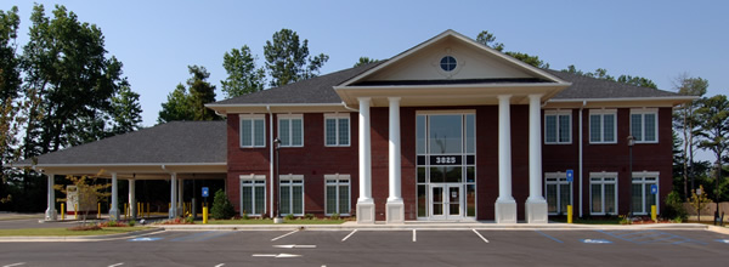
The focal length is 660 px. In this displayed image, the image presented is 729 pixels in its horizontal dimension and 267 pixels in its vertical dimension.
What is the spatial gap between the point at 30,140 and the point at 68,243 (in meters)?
41.1

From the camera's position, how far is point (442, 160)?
101ft

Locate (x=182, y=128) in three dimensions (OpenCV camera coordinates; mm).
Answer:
(-10982, -331, 39938)

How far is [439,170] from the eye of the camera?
30.9 meters

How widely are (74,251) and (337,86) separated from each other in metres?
12.4

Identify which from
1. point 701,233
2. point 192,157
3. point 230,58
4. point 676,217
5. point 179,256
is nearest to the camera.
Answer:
point 179,256

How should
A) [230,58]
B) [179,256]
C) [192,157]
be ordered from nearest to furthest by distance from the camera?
[179,256], [192,157], [230,58]

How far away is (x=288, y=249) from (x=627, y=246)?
392 inches

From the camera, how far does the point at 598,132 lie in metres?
31.7

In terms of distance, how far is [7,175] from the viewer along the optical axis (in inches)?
2111

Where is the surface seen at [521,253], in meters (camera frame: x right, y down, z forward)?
(4.28, 3.25, 17.95)

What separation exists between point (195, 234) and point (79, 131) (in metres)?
42.2

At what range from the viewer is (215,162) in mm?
34281

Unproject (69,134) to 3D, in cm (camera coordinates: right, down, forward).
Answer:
(-2751, 6, 6169)

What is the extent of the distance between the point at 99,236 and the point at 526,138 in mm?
18524

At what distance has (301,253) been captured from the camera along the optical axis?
18.2 m

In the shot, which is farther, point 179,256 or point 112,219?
point 112,219

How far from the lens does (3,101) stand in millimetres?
56125

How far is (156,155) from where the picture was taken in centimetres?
3562

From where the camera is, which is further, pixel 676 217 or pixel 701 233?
pixel 676 217

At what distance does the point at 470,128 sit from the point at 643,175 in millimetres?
8668

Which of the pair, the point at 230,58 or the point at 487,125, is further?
the point at 230,58

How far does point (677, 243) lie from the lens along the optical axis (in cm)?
2069
